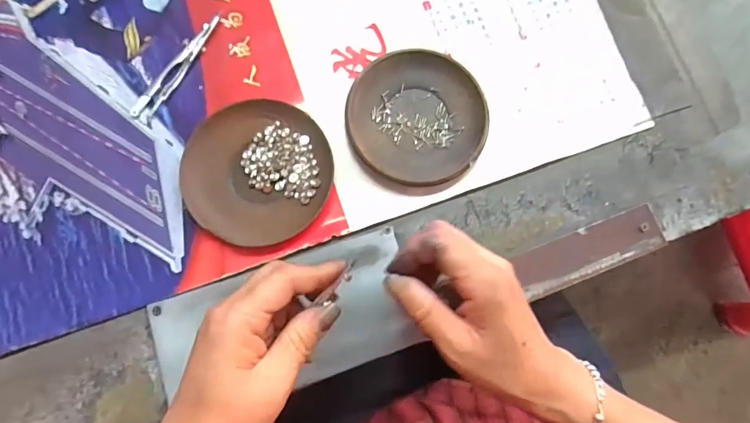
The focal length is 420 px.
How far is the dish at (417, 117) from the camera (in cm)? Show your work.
Edge pixels: (344, 117), (489, 117)
Actual size parallel to the image plane ≈ 12.0 cm
Size in pixels = 489 - 344 = 145 px
Distance = focal length × actual size / size in pixels = 420 × 12.0 / 145 = 34.8 cm
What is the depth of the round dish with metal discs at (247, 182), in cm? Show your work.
Edge pixels: (179, 173), (333, 173)
Actual size parallel to the image plane ≈ 12.3 cm
Size in pixels = 333 - 179 = 154 px
Distance = focal length × actual size / size in pixels = 420 × 12.3 / 154 = 33.5 cm
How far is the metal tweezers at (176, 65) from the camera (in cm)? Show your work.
Edge pixels: (218, 15), (143, 124)
Actual size parallel to the image plane ≈ 11.0 cm
Size in pixels = √((218 - 143)² + (124 - 15)²) = 132 px
Distance = focal length × actual size / size in pixels = 420 × 11.0 / 132 = 35.0 cm
